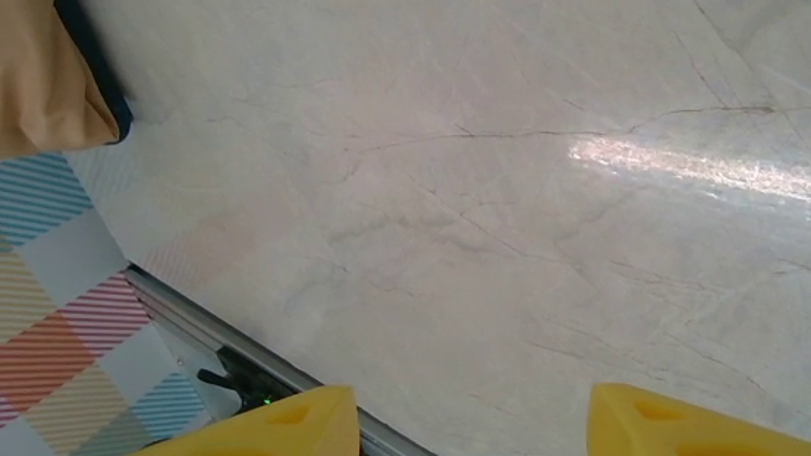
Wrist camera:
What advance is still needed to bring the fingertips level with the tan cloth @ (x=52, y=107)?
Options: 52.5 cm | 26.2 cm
26.2 cm
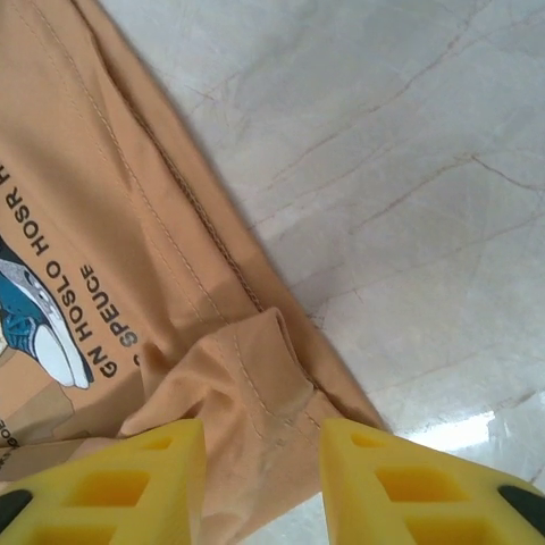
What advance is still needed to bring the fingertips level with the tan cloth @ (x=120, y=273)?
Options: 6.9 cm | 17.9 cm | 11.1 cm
6.9 cm
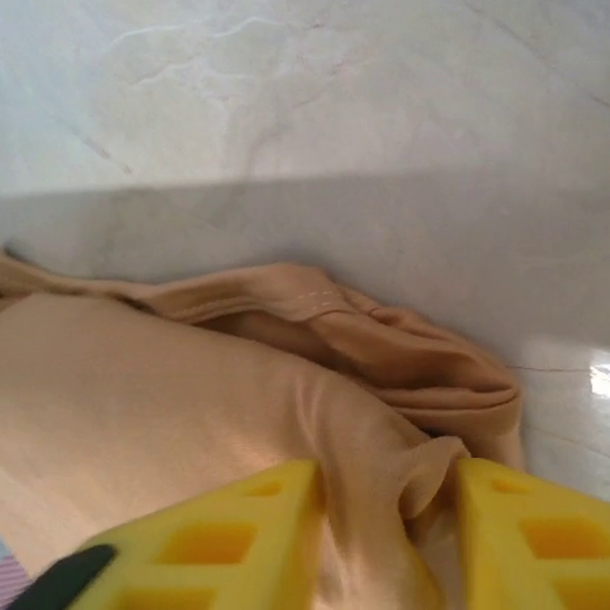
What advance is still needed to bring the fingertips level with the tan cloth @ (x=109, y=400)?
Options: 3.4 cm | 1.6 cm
3.4 cm
